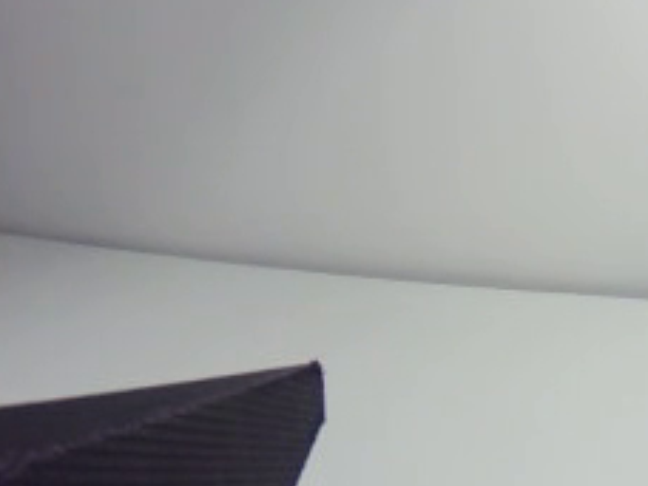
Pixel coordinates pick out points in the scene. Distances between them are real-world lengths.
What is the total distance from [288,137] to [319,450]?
0.461m

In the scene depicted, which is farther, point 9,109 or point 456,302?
point 9,109

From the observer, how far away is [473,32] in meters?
0.718

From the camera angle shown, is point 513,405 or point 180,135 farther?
point 180,135

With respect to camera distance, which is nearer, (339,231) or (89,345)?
(89,345)

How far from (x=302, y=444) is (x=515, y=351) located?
0.543m

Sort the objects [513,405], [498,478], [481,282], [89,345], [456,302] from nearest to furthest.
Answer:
[498,478] → [513,405] → [89,345] → [456,302] → [481,282]

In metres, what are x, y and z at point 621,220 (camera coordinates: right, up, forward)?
(0.358, 0.027, 0.726)

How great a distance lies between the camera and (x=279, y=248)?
0.884 meters

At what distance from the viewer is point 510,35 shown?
0.704 m

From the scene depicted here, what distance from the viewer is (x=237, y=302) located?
760 mm

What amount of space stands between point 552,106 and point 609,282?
0.236 meters

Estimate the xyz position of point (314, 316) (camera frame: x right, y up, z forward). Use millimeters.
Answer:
(-12, -80, 712)

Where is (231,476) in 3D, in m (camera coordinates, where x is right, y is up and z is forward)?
(-0.015, -0.033, 0.090)

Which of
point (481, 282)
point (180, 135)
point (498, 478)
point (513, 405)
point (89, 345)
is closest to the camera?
point (498, 478)

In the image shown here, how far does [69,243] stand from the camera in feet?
3.265

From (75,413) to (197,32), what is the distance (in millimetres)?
828

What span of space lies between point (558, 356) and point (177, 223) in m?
0.568

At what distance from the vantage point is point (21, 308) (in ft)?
2.434

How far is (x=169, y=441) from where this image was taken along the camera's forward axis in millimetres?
76

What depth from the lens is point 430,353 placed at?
2.040 ft

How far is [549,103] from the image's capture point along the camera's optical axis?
713 mm

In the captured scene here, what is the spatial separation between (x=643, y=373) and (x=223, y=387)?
0.559 meters
